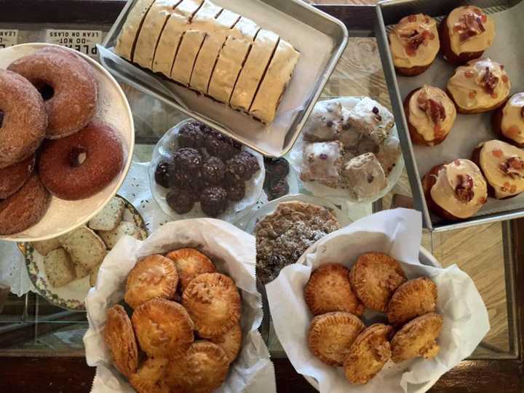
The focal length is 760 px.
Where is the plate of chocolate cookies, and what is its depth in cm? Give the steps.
Position in the image: (204, 173)
Edges: (152, 159), (261, 189)
Size in pixels = √((261 − 152)² + (189 − 159)²) = 113 px
Actual size ≈ 16.4 cm
Distance = focal length × actual size ÷ size in pixels = 760 × 16.4 ÷ 113 = 110.3 cm
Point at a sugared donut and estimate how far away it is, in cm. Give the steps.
Position in the image: (61, 88)
Edges: (38, 50), (84, 126)
Size in pixels = √((84 − 38)² + (126 − 50)²) = 89 px
Actual size ≈ 10.6 cm
Distance = focal length × actual size ÷ size in pixels = 760 × 10.6 ÷ 89 = 90.5 cm
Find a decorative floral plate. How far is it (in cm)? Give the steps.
Position in the image: (75, 287)
Edges: (38, 292), (142, 218)
Size in pixels = √((142 − 38)² + (292 − 218)²) = 128 px
Actual size ≈ 18.0 cm
Distance = focal length × actual size ÷ size in pixels = 760 × 18.0 ÷ 128 = 106.9 cm
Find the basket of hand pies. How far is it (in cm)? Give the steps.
Position in the image: (375, 309)
Edges: (270, 305), (486, 314)
Size in pixels = √((486 − 270)² + (314 − 305)²) = 216 px
Actual size ≈ 27.8 cm
Distance = focal length × actual size ÷ size in pixels = 760 × 27.8 ÷ 216 = 97.8 cm
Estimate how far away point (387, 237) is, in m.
1.010
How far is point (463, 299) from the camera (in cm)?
97.6
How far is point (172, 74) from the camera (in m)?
1.070
